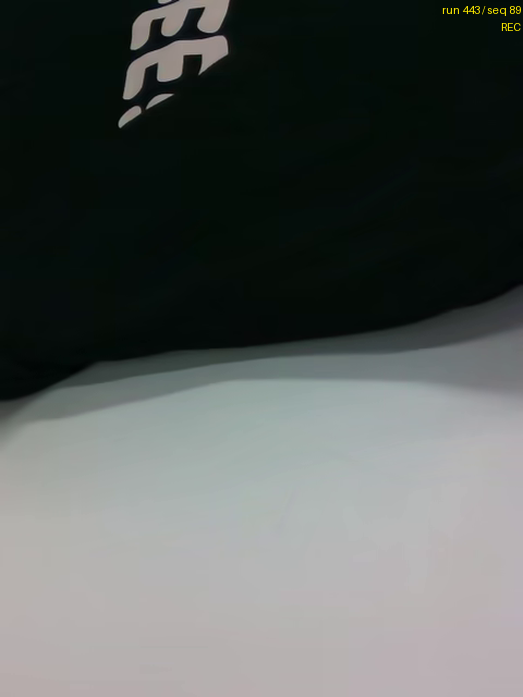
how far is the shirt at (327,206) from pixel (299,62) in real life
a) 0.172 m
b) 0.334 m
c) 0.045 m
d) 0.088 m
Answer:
d)
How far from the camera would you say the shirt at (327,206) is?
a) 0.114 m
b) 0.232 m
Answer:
b)
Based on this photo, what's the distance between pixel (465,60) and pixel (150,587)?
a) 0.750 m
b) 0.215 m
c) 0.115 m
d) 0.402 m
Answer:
b)
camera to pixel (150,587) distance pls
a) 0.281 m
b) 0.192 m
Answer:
b)
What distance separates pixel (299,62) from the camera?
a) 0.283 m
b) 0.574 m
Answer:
a)
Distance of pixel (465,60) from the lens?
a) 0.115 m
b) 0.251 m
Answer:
b)
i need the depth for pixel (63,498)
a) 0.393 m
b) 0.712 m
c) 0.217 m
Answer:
c)
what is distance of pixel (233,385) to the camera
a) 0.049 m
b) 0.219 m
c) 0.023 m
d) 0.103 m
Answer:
b)
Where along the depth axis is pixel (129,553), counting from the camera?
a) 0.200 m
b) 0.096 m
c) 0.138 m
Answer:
a)
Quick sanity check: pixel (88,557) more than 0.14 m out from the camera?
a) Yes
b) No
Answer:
a)
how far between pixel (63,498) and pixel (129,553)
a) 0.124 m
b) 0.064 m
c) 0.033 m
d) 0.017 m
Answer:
c)
